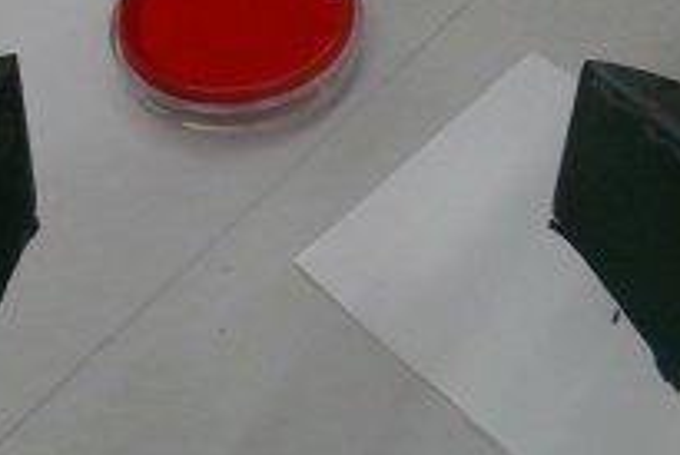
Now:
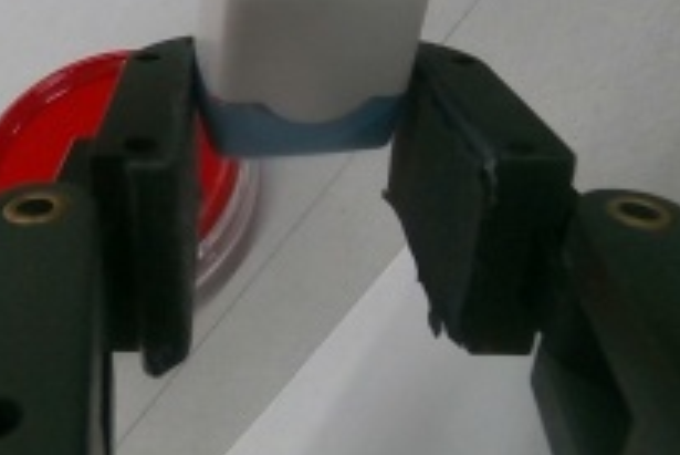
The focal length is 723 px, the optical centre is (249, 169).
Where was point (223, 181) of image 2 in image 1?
[345, 28]
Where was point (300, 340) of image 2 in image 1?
[395, 152]
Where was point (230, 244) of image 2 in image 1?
[338, 82]
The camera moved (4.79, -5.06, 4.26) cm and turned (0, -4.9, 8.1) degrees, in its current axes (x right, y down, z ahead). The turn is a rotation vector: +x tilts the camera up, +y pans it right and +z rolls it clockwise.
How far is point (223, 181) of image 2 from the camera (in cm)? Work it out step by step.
In image 1: (345, 28)
Lens distortion: small
With the camera's turn undone = (345, 28) rotated by (0, 4.9, -8.1) degrees = (387, 9)
Disparity in y = 9 - 181 = -172 px
Pixels from centre = 9 - 169 = -160 px
Depth = (focal length * move down - pixels from centre * move ahead) / disparity = (723 * (-5.06) - (-160) * 4.26) / (-172) = (-3658.38 - (-681.6)) / (-172) = -2976.78 / (-172) = 17.3 cm
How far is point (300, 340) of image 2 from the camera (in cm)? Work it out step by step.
In image 1: (395, 152)
Lens distortion: small
With the camera's turn undone = (395, 152) rotated by (0, 4.9, -8.1) degrees = (456, 126)
Disparity in y = 126 - 340 = -214 px
Pixels from centre = 126 - 169 = -43 px
Depth = (focal length * move down - pixels from centre * move ahead) / disparity = (723 * (-5.06) - (-43) * 4.26) / (-214) = (-3658.38 - (-183.18)) / (-214) = -3475.2 / (-214) = 16.2 cm
